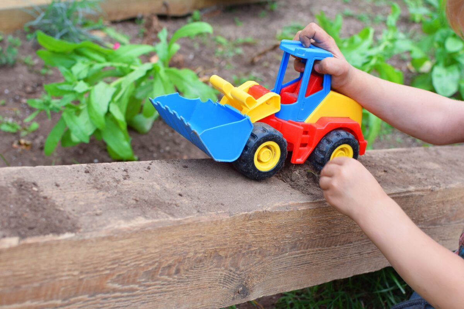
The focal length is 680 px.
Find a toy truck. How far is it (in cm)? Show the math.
Position in the image: (270, 119)
Edges: (168, 123), (361, 116)
Size in pixels = sqrt((361 - 168)^2 + (123 - 116)^2) = 193 px
True size ≈ 24.4 cm
Depth = focal length * true size / size in pixels = 680 * 24.4 / 193 = 86.0 cm
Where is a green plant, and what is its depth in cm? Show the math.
Position in the image: (112, 88)
Edges: (28, 117), (211, 31)
Size in pixels = sqrt((211 - 28)^2 + (117 - 31)^2) = 202 px
True size ≈ 34.7 cm
Depth = focal length * true size / size in pixels = 680 * 34.7 / 202 = 116.8 cm
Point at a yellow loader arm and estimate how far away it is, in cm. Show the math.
Position in the image: (247, 99)
Edges: (209, 79), (278, 111)
Size in pixels = sqrt((278 - 209)^2 + (111 - 79)^2) = 76 px
True size ≈ 9.4 cm
Depth = focal length * true size / size in pixels = 680 * 9.4 / 76 = 84.1 cm
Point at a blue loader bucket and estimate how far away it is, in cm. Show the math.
Position in the image: (206, 124)
Edges: (150, 99), (245, 143)
Size in pixels = sqrt((245 - 150)^2 + (143 - 99)^2) = 105 px
True size ≈ 12.8 cm
Depth = focal length * true size / size in pixels = 680 * 12.8 / 105 = 82.9 cm
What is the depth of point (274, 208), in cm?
81.2
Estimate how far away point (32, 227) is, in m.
0.695
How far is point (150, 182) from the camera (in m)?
0.803
